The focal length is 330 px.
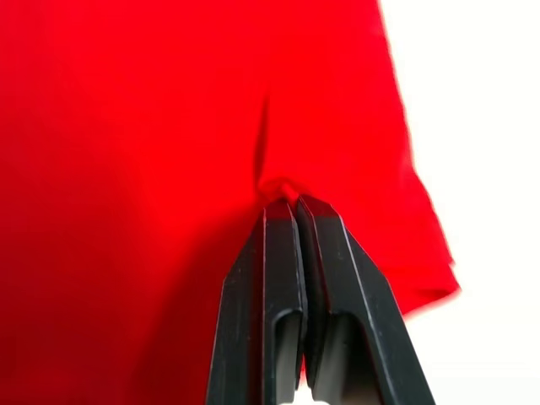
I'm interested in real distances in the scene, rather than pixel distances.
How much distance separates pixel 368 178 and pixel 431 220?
0.027 m

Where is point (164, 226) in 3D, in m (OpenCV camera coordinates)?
(-0.029, 0.007, 0.091)

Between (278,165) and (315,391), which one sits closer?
(315,391)

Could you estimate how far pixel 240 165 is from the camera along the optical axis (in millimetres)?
100

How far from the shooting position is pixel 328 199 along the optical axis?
98 millimetres

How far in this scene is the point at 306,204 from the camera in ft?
0.263

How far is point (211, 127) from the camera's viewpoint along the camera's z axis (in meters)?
0.102

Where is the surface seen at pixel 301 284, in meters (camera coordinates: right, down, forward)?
(0.006, 0.016, 0.061)

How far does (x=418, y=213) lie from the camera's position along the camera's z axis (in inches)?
4.21

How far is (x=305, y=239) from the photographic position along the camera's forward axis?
0.233 feet

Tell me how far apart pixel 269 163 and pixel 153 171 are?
3.3 centimetres

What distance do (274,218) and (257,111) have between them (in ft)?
0.143

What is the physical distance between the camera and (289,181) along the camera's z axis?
0.320 feet

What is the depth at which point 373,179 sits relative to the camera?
0.104 m

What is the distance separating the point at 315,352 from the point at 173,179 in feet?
0.198

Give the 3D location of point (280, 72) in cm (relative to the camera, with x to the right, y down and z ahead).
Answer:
(0.4, -4.1, 10.8)

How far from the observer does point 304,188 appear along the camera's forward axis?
0.319 feet

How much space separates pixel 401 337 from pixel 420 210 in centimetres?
6.2

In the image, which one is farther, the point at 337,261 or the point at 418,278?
the point at 418,278

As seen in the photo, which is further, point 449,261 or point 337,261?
point 449,261
